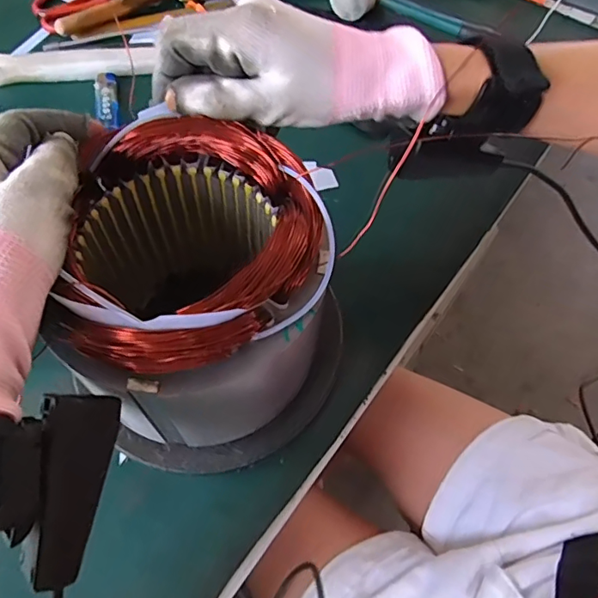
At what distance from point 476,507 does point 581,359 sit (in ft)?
2.643

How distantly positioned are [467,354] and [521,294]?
18.0 centimetres

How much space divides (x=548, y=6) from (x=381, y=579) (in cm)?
64.8

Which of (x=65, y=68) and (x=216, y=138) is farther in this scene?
(x=65, y=68)

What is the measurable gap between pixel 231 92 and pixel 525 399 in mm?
1100

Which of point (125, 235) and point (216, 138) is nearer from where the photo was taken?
point (216, 138)

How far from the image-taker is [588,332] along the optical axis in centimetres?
115.6

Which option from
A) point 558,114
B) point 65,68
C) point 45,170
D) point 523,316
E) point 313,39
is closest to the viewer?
point 45,170

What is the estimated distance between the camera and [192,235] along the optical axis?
353 mm

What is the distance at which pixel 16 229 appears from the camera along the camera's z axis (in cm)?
18.9

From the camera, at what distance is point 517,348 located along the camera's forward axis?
1164 mm

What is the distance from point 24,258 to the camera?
0.190 m

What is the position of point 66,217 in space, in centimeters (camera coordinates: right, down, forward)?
(-9.8, -3.5, 21.1)

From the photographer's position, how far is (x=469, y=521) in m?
0.492

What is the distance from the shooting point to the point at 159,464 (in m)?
0.345

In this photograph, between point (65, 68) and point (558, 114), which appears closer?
point (558, 114)

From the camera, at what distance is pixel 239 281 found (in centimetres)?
22.2

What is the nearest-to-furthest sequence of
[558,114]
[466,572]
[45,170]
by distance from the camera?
[45,170] → [558,114] → [466,572]

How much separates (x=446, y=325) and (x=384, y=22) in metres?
0.740

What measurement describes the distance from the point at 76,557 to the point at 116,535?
0.136 metres

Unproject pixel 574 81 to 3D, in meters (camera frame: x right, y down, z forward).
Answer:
(0.151, -0.120, 0.280)

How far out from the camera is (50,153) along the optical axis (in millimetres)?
220

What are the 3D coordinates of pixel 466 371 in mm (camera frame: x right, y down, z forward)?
(373, 159, 1183)
